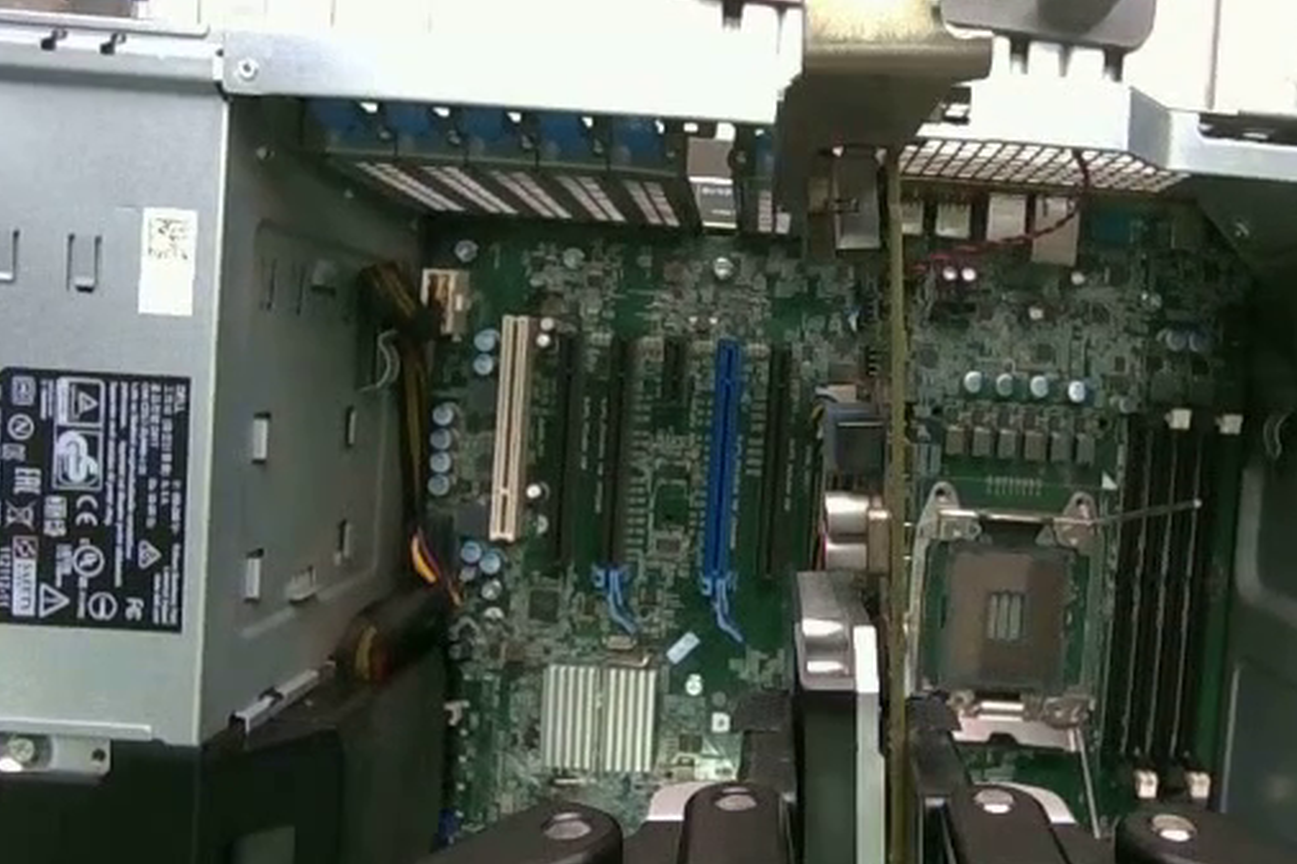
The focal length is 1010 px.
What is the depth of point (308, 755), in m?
0.28
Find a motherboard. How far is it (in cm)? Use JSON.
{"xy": [660, 408], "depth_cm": 39.5}
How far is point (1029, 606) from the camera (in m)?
0.40
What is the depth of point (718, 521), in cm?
39.1
